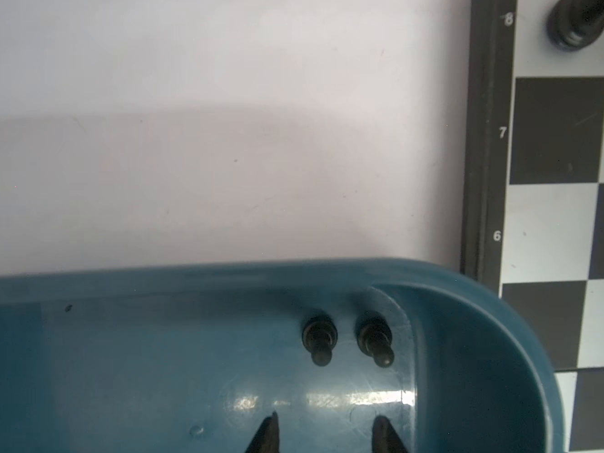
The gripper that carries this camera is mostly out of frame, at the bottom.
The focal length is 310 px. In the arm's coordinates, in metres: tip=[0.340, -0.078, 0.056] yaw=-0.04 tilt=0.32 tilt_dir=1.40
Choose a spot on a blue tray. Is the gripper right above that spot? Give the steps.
Blue tray: pixel (87, 392)
Going straight down, the gripper lands at: (319, 365)
Error right in the image ≈ -0.105 m
Error up in the image ≈ -0.010 m
Image right, in the arm's axes = (cos(yaw), sin(yaw)) = (cos(-0.04), sin(-0.04)) = (0.999, -0.040)
Image up, in the arm's axes = (-sin(yaw), cos(yaw)) = (0.040, 0.999)
Move = error right * image right + error up * image up = -0.105 * (0.999, -0.040) + (-0.010) * (0.040, 0.999) = (-0.105, -0.006) m
New position = tip + move = (0.340, -0.078) + (-0.105, -0.006) = (0.235, -0.084) m
Length of the move = sqrt((-0.105)^2 + (-0.006)^2) = 0.105 m
Lined up (within 0.02 m)? 0.105 >= 0.02, so no
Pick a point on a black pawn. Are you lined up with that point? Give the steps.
Black pawn: pixel (577, 16)
Going straight down, the gripper lands at: (319, 365)
Error right in the image ≈ 0.084 m
Error up in the image ≈ 0.123 m
Image right, in the arm's axes = (cos(yaw), sin(yaw)) = (cos(-0.04), sin(-0.04)) = (0.999, -0.040)
Image up, in the arm's axes = (-sin(yaw), cos(yaw)) = (0.040, 0.999)
Move = error right * image right + error up * image up = 0.084 * (0.999, -0.040) + 0.123 * (0.040, 0.999) = (0.089, 0.120) m
New position = tip + move = (0.340, -0.078) + (0.089, 0.120) = (0.429, 0.042) m
Length of the move = sqrt(0.089^2 + 0.120^2) = 0.149 m
Lined up (within 0.02 m)? 0.149 >= 0.02, so no
